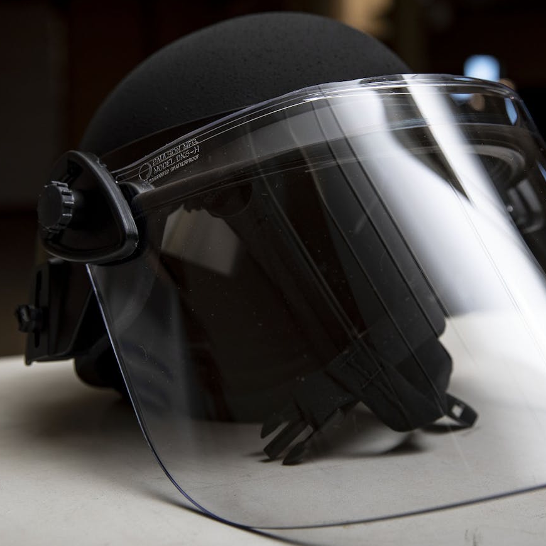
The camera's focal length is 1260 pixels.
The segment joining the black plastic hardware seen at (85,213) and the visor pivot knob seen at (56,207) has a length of 1.6 cm.
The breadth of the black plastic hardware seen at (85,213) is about 6.2 cm.
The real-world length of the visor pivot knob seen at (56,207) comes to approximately 3.0 cm.
